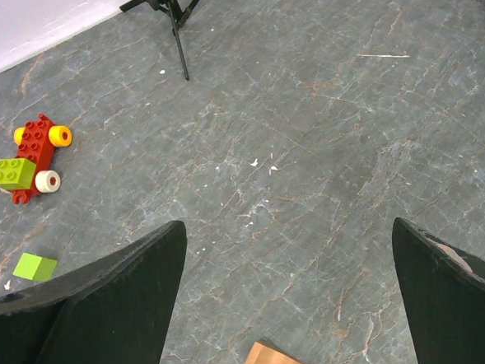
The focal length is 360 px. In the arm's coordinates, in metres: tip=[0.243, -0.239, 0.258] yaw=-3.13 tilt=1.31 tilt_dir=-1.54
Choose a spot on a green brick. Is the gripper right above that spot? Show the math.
Green brick: at (13, 176)
Where the gripper would land: (309, 299)
Gap right in the image: about -0.329 m
Gap up in the image: about 0.131 m
Image right, in the arm's axes = (cos(yaw), sin(yaw)) = (cos(-3.13), sin(-3.13)) = (-1.000, -0.012)
Image up, in the arm's axes = (-sin(yaw), cos(yaw)) = (0.012, -1.000)
Move = gap right * image right + gap up * image up = -0.329 * (-1.000, -0.012) + 0.131 * (0.012, -1.000) = (0.331, -0.127) m
New position = tip + move = (0.243, -0.239) + (0.331, -0.127) = (0.574, -0.366) m
Distance to move = sqrt(0.331^2 + (-0.127)^2) = 0.355 m
Lined up (within 0.02 m)? 0.355 >= 0.02, so no
